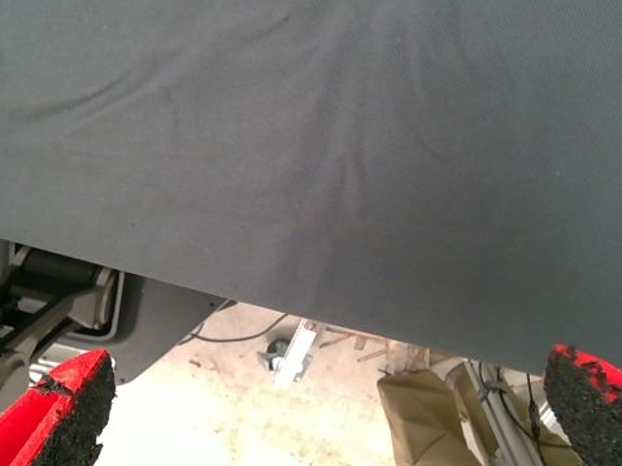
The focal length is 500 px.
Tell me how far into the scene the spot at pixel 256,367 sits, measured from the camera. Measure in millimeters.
1416 millimeters
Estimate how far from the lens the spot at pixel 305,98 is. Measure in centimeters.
23.0 centimeters
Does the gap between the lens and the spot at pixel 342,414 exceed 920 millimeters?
yes
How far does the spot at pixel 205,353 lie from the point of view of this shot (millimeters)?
1396 millimeters
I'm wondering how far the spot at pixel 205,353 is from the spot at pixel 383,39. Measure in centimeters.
129.5 centimeters
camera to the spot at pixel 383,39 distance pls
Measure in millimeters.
219 millimeters
